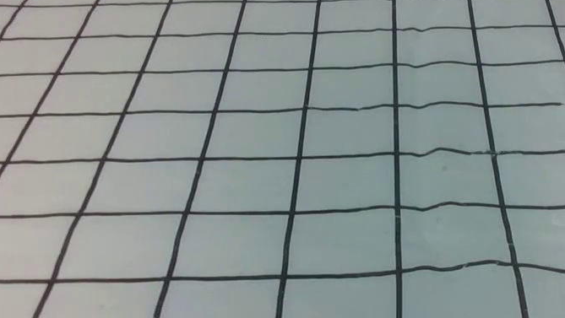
Along the viewing direction, how far away is the spot at (298, 14)? 49.2 cm
which is deeper the spot at (247, 225) or the spot at (143, 38) the spot at (143, 38)
the depth at the spot at (268, 211)? 35.0 cm
So how far away from us is the spot at (496, 200) in this picture? 33.8 cm
